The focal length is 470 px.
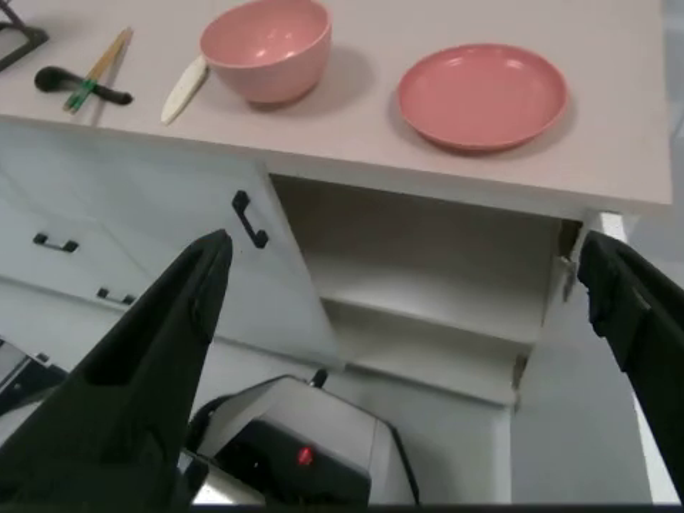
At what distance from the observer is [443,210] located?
854 mm

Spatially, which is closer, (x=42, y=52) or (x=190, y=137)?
(x=190, y=137)

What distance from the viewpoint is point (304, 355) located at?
113.0 centimetres

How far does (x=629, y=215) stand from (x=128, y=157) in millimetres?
586

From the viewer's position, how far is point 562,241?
1.662ft

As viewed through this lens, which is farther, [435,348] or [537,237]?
[435,348]

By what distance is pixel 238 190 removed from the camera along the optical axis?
0.603 metres

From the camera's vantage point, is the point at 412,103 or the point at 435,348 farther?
the point at 435,348

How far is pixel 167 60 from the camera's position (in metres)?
0.651

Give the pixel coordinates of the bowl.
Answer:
(265, 52)

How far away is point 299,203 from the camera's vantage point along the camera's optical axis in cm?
93.4

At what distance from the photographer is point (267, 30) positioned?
56.4 centimetres

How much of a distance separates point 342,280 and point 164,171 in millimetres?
335

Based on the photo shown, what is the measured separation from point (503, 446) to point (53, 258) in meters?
1.112

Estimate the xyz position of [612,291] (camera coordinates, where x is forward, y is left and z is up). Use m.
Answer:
(0.104, -0.063, -0.008)

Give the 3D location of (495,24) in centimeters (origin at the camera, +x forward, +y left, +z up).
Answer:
(56.6, -19.0, 28.8)

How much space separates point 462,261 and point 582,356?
34.9cm

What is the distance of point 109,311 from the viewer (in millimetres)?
1404
